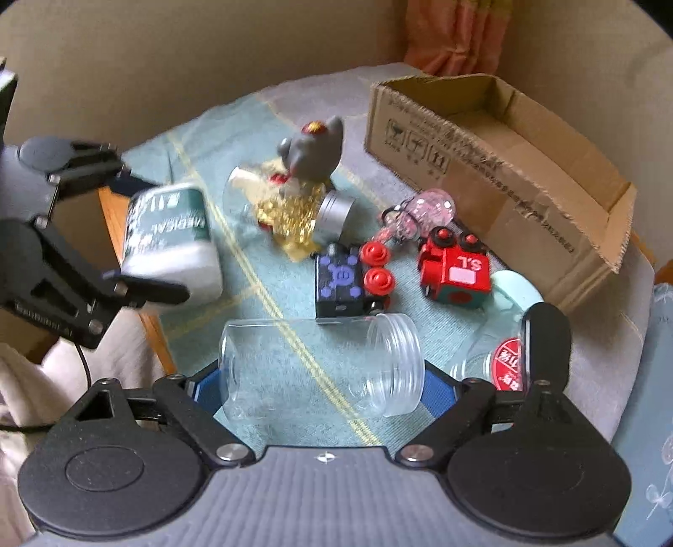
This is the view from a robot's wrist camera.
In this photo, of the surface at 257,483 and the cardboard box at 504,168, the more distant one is the cardboard box at 504,168.
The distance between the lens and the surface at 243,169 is 22.1 cm.
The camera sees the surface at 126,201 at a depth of 25.7 cm.
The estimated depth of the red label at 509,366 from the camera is 15.2 cm.
